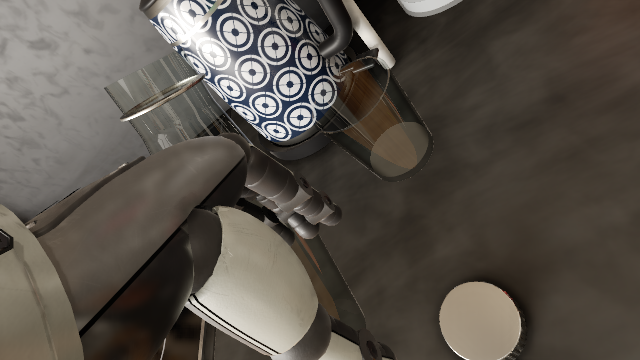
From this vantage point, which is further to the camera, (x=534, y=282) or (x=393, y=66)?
(x=393, y=66)

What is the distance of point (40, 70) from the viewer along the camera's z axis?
57.2cm

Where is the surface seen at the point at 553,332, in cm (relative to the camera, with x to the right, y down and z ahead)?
(13.9, 9.1, 21.0)

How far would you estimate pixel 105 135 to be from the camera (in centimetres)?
68.4

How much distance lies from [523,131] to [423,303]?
6.17 inches

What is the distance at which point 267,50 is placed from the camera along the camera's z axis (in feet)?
1.176

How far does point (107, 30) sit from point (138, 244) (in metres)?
0.608

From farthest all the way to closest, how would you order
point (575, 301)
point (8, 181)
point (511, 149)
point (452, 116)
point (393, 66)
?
1. point (8, 181)
2. point (393, 66)
3. point (452, 116)
4. point (511, 149)
5. point (575, 301)

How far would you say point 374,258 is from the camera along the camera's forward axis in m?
0.312

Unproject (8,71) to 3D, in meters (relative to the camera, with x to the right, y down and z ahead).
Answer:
(-0.500, -0.174, 0.567)

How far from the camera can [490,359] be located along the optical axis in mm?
210

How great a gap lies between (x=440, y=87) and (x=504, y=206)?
5.87 inches

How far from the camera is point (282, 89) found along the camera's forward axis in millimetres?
383

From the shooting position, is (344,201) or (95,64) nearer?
(344,201)

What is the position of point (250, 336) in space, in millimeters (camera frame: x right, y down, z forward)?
(-16, 36, 82)

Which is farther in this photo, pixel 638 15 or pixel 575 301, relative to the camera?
pixel 638 15

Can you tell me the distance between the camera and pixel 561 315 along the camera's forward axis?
0.211m

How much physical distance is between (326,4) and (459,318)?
28.7 centimetres

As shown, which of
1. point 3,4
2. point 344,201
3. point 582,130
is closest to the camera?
point 582,130

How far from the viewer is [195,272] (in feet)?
0.238

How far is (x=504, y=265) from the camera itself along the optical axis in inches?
9.60

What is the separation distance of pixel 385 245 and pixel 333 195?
92 millimetres

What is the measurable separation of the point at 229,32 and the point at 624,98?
1.066 ft
